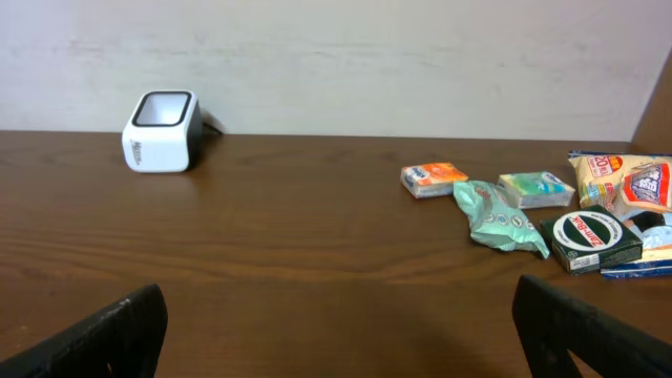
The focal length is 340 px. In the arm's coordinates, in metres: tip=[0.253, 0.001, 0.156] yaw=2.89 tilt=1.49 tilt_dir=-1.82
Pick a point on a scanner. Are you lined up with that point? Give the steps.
Scanner: at (161, 132)
Spot straight below the gripper: below the picture
Offset right in the picture ~ -0.231 m
Offset up in the picture ~ 0.359 m
Picture right, in the arm's axes = (cos(yaw), sin(yaw)) = (cos(2.89), sin(2.89)) = (-0.969, 0.249)
Picture up, in the arm's axes = (-sin(yaw), cos(yaw)) = (-0.249, -0.969)
Move = offset right * picture right + offset up * picture up = -0.231 * (-0.969, 0.249) + 0.359 * (-0.249, -0.969) = (0.134, -0.405) m
New position = tip + move = (0.253, 0.001) + (0.134, -0.405) = (0.387, -0.404) m
Length of the move = sqrt(0.134**2 + (-0.405)**2) = 0.427 m
Lined up (within 0.02 m)? 0.427 >= 0.02, so no
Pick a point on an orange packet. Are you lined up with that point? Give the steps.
Orange packet: at (435, 180)
Spot straight below the gripper: below the picture
Offset right in the picture ~ 0.131 m
Offset up in the picture ~ 0.326 m
Picture right, in the arm's axes = (cos(yaw), sin(yaw)) = (cos(2.89), sin(2.89)) = (-0.969, 0.249)
Picture up, in the arm's axes = (-sin(yaw), cos(yaw)) = (-0.249, -0.969)
Move = offset right * picture right + offset up * picture up = 0.131 * (-0.969, 0.249) + 0.326 * (-0.249, -0.969) = (-0.208, -0.283) m
New position = tip + move = (0.253, 0.001) + (-0.208, -0.283) = (0.045, -0.282) m
Length of the move = sqrt((-0.208)**2 + (-0.283)**2) = 0.351 m
Lined up (within 0.02 m)? 0.351 >= 0.02, so no
